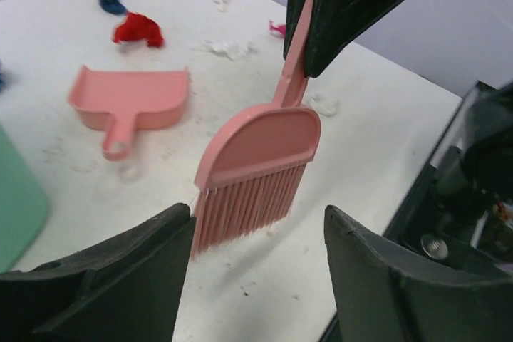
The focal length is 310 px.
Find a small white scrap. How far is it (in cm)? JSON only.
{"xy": [236, 50], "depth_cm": 51.2}
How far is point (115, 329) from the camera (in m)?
0.076
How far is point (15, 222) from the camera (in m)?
0.260
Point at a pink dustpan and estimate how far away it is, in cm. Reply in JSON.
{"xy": [125, 101], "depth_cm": 41.2}
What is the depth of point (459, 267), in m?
0.331
